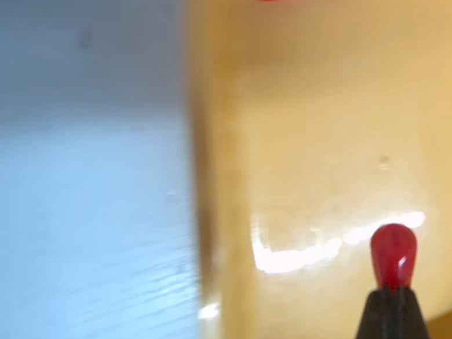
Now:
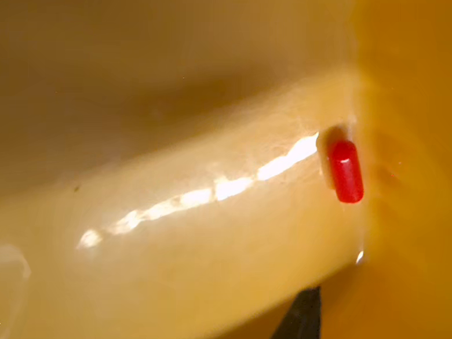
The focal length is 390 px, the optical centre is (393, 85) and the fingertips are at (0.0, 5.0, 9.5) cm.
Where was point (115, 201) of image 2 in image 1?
[350, 219]
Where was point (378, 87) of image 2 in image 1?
out of view
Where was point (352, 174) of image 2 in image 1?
out of view
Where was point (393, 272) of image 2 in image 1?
out of view
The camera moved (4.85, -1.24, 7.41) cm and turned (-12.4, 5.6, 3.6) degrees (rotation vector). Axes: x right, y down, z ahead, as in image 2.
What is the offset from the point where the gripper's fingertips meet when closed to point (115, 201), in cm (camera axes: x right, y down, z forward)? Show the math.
Match in image 1: (350, 219)
Lens distortion: small
With the camera's turn undone = (350, 219) rotated by (12.4, -5.6, -3.6) degrees = (320, 135)
Disparity in x = 320 - 115 = 205 px
Pixels from centre = 320 - 393 = -73 px
Depth = (focal length * move right - pixels from centre * move ahead) / disparity = (390 * 4.85 - (-73) * 7.41) / 205 = (1891.5 - (-540.93)) / 205 = 2432.43 / 205 = 11.9 cm
Right of the camera: about -8.5 cm
Down from the camera: about 3.3 cm
From the fingertips = (right, down, depth) - fingertips = (-8.5, 3.3, 11.9) - (0.0, 5.0, 9.5) = (-8.5, -1.7, 2.4) cm
Between the fingers? no
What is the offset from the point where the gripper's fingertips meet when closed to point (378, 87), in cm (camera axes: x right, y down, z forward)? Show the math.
Match in image 1: out of view, so can't triangulate
Depth by eye: about 14.3 cm
Right of the camera = (x - centre x) * depth / focal length = (378 - 393) * 14.3 / 390 = -0.6 cm
Down from the camera = (y - centre y) * depth / focal length = (87 - 85) * 14.3 / 390 = 0.1 cm
From the fingertips = (right, down, depth) - fingertips = (-0.6, 0.1, 14.3) - (0.0, 5.0, 9.5) = (-0.6, -4.9, 4.8) cm
Between the fingers? no
